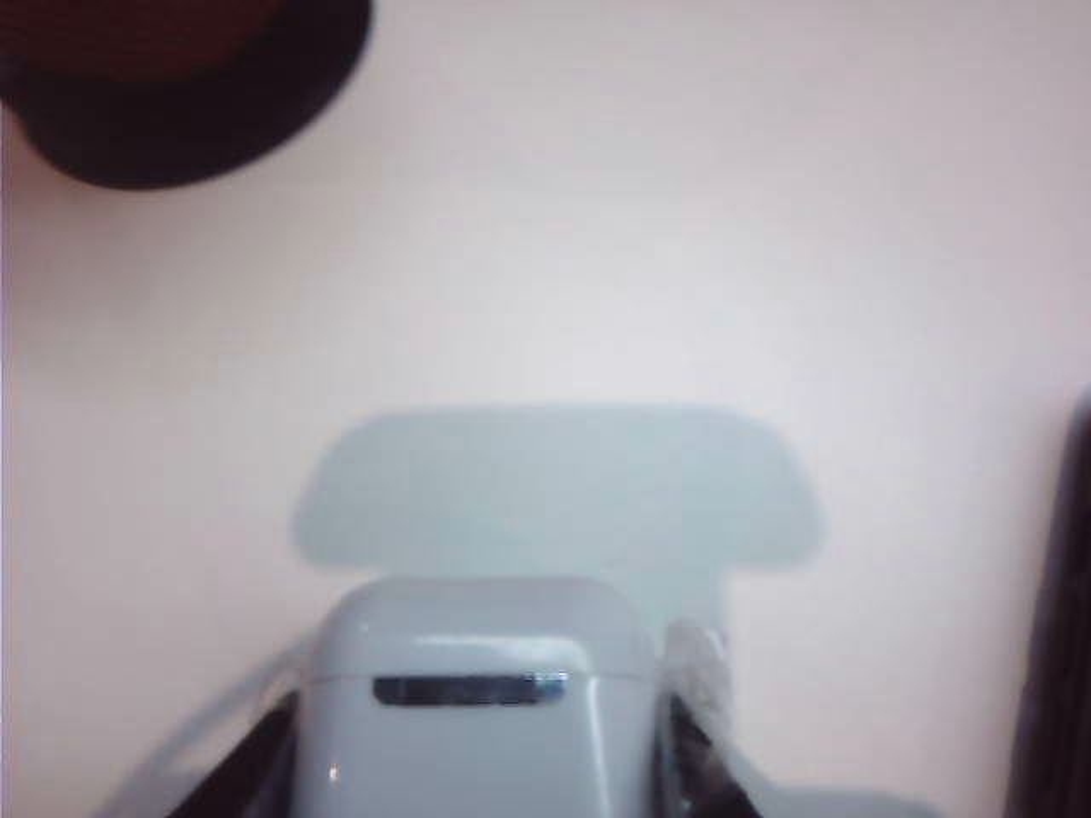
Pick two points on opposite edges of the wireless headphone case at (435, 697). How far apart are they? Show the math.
Actual span ≈ 4.3 cm
Endpoints: (302, 697), (655, 697)
Apparent span = 655 - 302 = 353 px
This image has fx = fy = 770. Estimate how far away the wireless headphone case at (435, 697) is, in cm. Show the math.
Distance = focal length × actual span / apparent span = 770 × 4.3 / 353 = 9.4 cm
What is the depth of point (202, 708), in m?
0.123
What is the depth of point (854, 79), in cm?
15.8
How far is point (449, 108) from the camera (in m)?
0.167
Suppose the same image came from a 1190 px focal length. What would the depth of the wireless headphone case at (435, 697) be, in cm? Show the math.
Distance = focal length × actual span / apparent span = 1190 × 4.3 / 353 = 14.5 cm
